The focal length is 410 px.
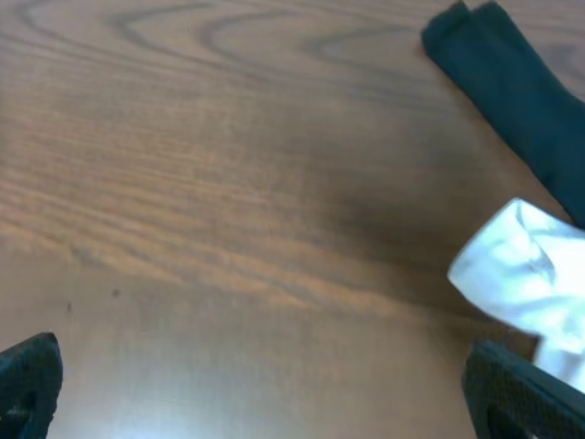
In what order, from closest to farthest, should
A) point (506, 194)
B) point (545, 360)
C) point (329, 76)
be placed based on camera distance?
point (545, 360) < point (506, 194) < point (329, 76)

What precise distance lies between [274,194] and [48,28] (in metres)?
0.300

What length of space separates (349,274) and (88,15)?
1.215 feet

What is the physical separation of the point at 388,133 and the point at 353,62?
8.1 cm

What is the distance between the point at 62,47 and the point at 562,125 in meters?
0.463

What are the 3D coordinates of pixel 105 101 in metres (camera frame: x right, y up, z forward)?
(-0.177, 0.111, 0.373)

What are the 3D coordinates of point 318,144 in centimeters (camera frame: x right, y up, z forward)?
(2.2, 6.6, 36.2)

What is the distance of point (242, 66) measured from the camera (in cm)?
38.9

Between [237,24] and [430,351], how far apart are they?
34.5cm

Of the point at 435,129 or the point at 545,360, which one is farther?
the point at 435,129

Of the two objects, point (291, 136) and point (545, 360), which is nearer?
point (545, 360)

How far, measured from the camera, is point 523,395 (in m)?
0.078

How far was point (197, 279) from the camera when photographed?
1.048 feet

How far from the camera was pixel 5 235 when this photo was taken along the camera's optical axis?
327 millimetres

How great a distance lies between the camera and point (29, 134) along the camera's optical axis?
1.180 feet

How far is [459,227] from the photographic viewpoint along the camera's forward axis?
339mm

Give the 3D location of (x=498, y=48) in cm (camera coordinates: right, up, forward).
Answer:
(18.3, 15.2, 37.6)

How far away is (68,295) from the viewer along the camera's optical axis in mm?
312

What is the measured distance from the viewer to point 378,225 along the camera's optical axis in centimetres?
33.8

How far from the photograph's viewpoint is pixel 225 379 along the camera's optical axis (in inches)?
11.65

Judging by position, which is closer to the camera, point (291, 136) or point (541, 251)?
point (541, 251)

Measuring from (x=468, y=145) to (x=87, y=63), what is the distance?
36.5 centimetres

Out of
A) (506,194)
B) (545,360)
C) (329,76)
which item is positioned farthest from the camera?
(329,76)
